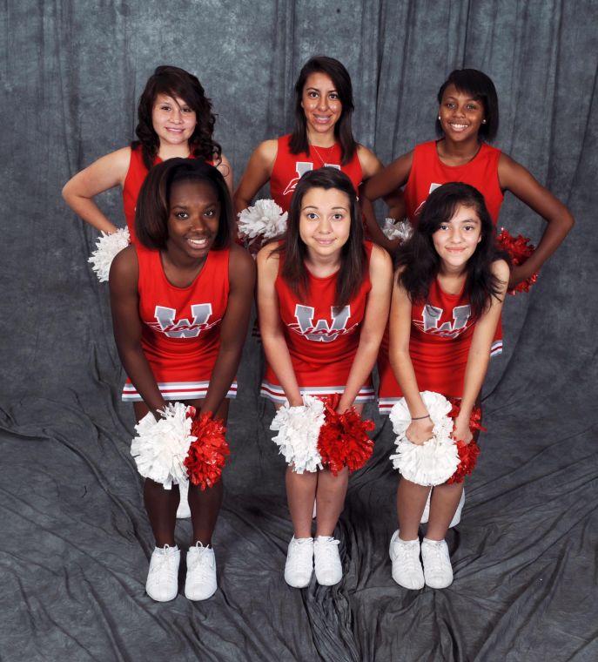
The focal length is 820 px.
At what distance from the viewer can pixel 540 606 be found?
2811 millimetres

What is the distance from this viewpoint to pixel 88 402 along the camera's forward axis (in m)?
4.30

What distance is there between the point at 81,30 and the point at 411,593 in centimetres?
337

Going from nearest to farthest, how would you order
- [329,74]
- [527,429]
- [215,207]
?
[215,207] < [329,74] < [527,429]

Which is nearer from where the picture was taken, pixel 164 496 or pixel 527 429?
pixel 164 496

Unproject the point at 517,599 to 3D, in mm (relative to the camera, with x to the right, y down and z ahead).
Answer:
(755, 928, 2816)

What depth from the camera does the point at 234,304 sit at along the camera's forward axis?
2.71 metres

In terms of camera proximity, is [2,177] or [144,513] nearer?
[144,513]

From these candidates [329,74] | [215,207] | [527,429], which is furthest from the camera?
[527,429]

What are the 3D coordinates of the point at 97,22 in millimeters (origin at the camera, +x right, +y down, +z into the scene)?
(-1086, -1667, 4402)

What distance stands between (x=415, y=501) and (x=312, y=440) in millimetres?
471

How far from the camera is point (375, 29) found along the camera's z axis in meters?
4.38

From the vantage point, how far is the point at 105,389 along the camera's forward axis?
4.40 m

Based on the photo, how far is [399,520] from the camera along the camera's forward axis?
2.96 meters

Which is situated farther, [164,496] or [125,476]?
[125,476]

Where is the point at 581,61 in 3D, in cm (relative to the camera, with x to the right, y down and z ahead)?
(154, -147, 443)

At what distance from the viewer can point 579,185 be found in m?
4.56

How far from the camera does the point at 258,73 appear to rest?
4.48 meters

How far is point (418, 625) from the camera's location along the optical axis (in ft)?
8.88

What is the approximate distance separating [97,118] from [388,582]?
2998mm

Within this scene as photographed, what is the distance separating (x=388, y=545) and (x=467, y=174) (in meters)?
1.45

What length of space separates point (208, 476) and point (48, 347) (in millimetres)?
2341

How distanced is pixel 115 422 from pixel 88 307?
2.93 feet
